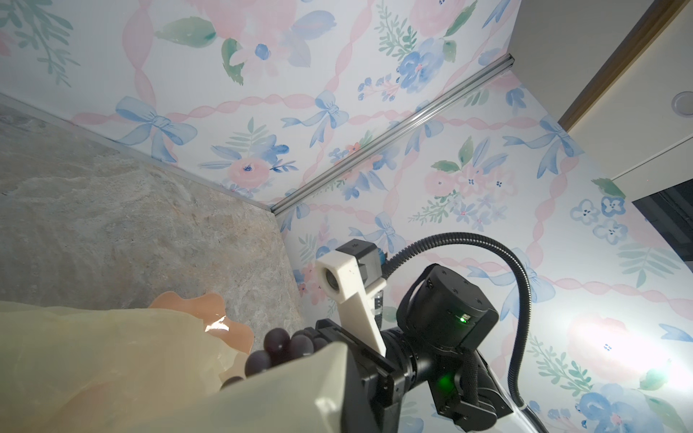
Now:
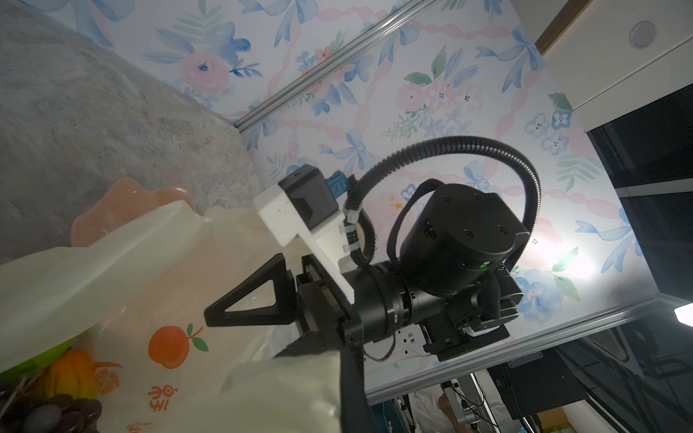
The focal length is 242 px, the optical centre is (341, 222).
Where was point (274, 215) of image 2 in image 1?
moved
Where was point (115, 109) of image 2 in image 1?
[169, 217]
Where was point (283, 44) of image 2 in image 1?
[317, 145]
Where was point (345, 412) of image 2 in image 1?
on the gripper
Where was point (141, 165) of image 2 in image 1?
[182, 268]
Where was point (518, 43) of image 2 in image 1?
[548, 132]
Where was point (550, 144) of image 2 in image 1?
[605, 232]
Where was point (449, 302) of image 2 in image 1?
moved
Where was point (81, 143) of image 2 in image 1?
[134, 256]
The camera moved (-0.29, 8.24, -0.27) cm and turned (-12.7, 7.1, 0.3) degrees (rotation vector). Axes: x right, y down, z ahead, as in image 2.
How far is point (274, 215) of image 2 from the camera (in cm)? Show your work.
In image 1: it moved, so can't triangulate
Estimated depth: about 14.6 cm
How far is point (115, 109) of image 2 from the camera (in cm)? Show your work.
In image 1: (169, 217)
Lens distortion: small, but non-square pixels can throw off triangulation
Estimated depth: about 45.1 cm
